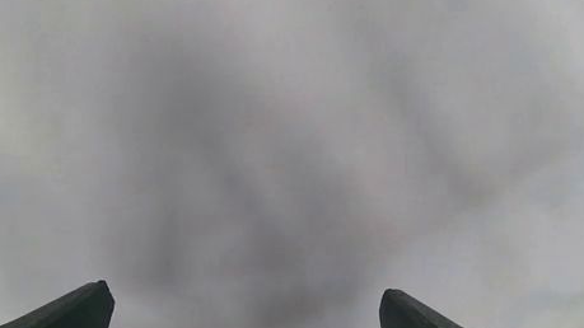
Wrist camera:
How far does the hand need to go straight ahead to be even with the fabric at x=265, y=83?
8.4 centimeters more.

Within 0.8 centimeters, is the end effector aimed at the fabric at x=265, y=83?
No

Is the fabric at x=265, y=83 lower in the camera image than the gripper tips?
No.

